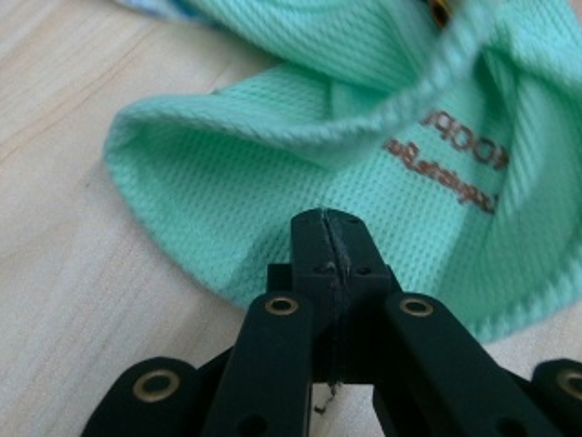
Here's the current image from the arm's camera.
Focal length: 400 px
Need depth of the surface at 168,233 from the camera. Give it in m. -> 0.108
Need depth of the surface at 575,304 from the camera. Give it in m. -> 0.117
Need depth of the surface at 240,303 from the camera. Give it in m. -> 0.097
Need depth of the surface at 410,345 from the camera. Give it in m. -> 0.061
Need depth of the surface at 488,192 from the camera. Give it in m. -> 0.106
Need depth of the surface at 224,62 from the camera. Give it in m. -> 0.131
